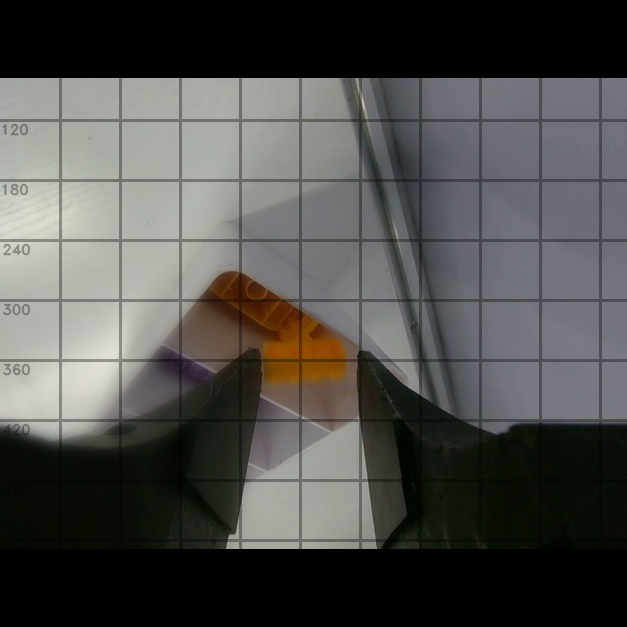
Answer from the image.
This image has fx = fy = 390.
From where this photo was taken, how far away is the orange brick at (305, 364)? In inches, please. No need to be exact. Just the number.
6
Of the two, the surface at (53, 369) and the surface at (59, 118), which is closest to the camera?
surface at (59, 118)
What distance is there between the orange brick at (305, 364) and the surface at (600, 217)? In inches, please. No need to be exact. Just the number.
5
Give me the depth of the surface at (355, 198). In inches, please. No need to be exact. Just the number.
11
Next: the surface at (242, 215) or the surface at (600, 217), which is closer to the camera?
surface at (600, 217)
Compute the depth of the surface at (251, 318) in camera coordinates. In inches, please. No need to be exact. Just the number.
10
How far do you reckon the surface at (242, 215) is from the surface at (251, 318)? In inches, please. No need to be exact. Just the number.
3
